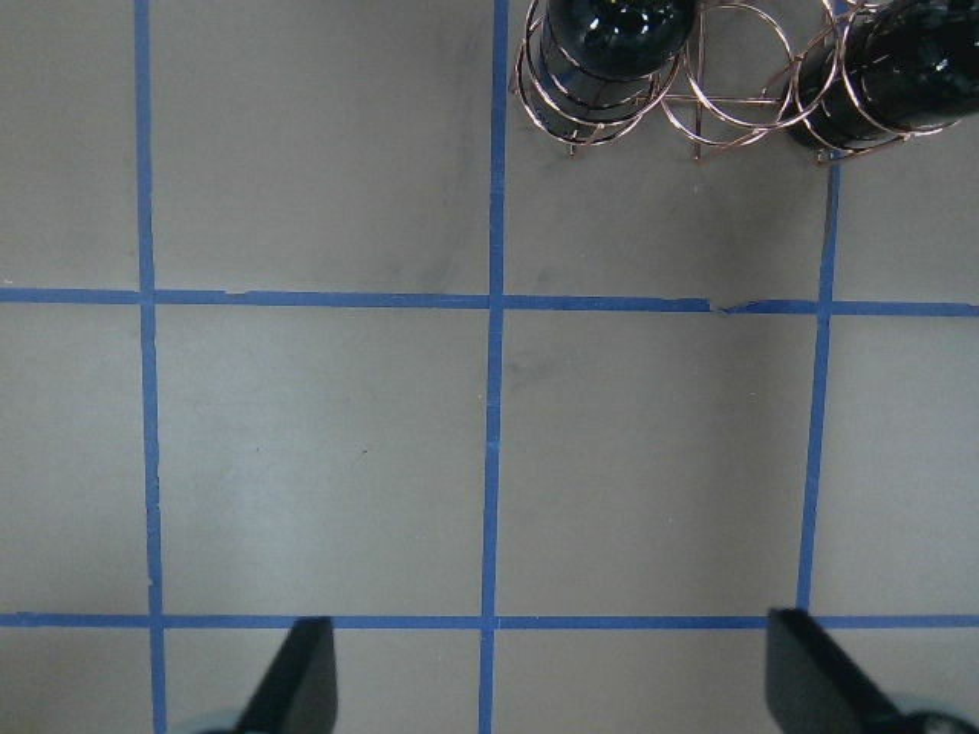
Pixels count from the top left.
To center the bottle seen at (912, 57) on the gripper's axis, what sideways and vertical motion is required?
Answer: right: 20.3 centimeters, then up: 19.8 centimeters
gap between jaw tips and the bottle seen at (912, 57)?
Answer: 35.8 centimeters
